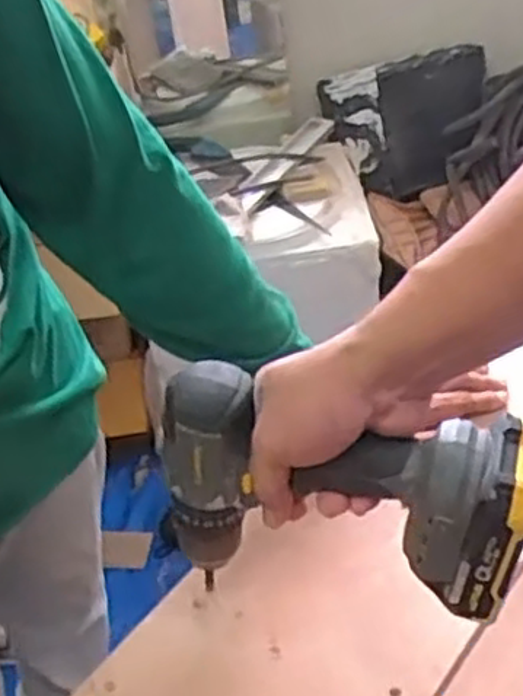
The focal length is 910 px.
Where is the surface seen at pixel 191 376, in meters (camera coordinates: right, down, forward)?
(-0.039, 0.016, 0.526)

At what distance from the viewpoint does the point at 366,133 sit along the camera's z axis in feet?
5.986

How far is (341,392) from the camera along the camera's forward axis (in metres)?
0.477

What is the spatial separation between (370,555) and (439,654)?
99 millimetres

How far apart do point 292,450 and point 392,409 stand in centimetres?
5.9

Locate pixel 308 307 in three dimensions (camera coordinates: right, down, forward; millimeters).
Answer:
(97, -81, 1867)

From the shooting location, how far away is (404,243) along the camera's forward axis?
1.744 metres

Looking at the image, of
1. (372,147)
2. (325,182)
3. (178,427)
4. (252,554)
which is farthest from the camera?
(372,147)

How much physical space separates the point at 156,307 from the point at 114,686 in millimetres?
275

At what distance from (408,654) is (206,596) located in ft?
0.490

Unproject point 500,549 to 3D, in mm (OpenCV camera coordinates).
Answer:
(129, 109, 484)

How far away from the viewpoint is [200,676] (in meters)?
0.614

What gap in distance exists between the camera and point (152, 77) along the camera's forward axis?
2121 mm

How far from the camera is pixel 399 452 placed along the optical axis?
0.508 meters

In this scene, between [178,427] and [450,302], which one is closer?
[450,302]

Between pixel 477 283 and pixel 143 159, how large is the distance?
0.329m

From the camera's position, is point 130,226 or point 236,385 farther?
point 130,226

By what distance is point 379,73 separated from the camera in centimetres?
178.3

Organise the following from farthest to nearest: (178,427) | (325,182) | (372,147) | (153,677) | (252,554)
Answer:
(372,147) → (325,182) → (252,554) → (153,677) → (178,427)

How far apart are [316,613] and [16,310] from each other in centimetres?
34.5

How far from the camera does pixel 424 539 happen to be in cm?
50.4

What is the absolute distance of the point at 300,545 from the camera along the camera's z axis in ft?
2.240
